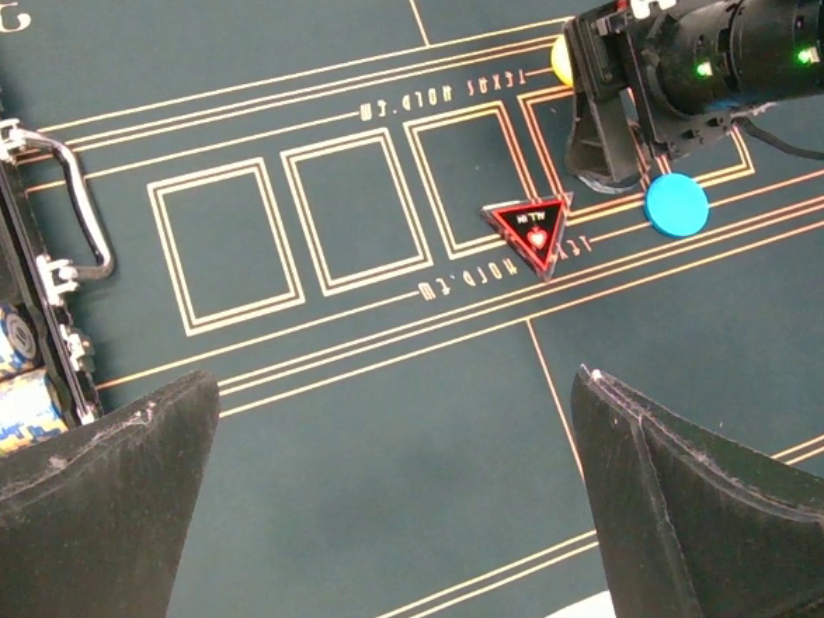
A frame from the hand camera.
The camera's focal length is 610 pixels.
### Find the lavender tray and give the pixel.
lavender tray not visible

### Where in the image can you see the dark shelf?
not in the image

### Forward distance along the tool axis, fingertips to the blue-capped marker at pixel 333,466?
not found

